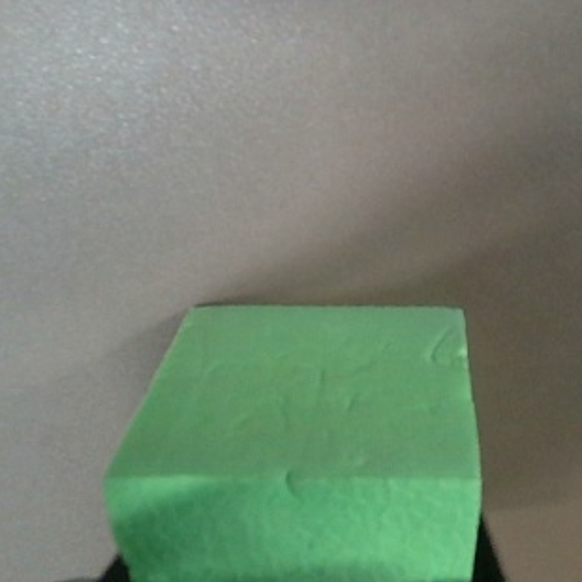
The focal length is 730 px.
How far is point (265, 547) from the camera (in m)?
0.120
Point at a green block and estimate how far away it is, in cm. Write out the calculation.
Location: (293, 475)
Edges: (111, 517), (477, 521)
Size in the image = sqrt((477 - 111)^2 + (521 - 517)^2) = 366 px
Physical size ≈ 5.9 cm
Distance = focal length * physical size / size in the image = 730 * 5.9 / 366 = 11.8 cm
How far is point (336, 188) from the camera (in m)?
0.154
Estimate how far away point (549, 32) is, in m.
0.140
